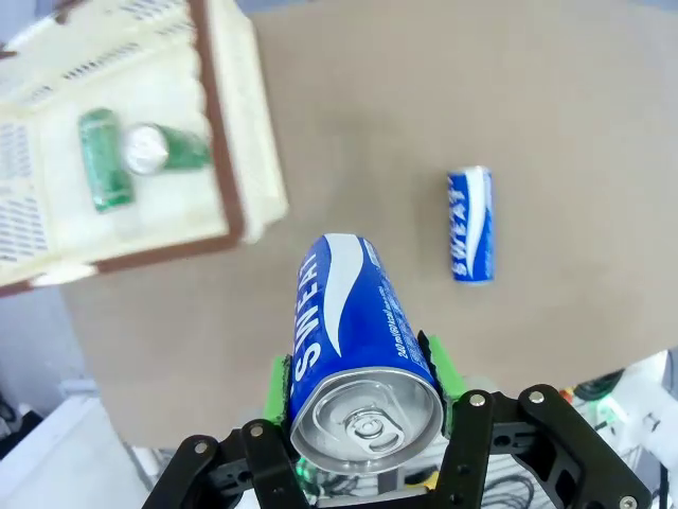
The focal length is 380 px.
depth reading for the spot at pixel (54, 431) = 1.27 metres
viewer distance to the spot at pixel (210, 270) = 0.48 metres
the spot at pixel (354, 470) depth from viewpoint = 0.12 metres
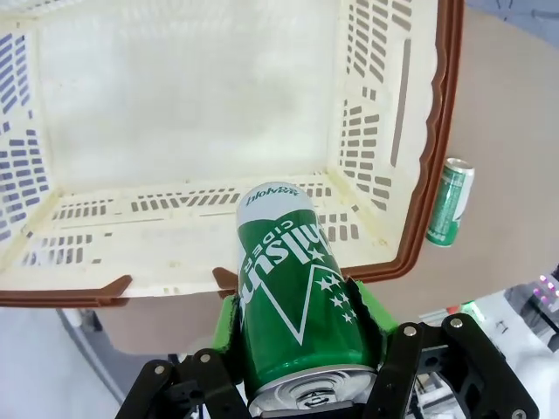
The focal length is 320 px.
depth reading for the spot at pixel (279, 311) = 0.12 metres
viewer distance to the spot at pixel (202, 48) = 0.31 metres
the spot at pixel (38, 367) depth from viewpoint = 1.18 metres
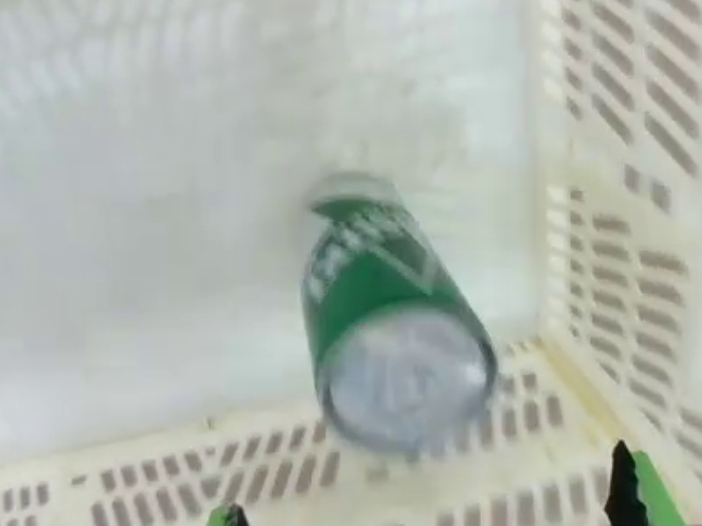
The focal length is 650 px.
depth reading for the spot at pixel (258, 238) = 0.29 metres
viewer distance to the spot at pixel (429, 67) = 0.27 metres
the spot at pixel (287, 496) depth from viewpoint = 0.27 metres
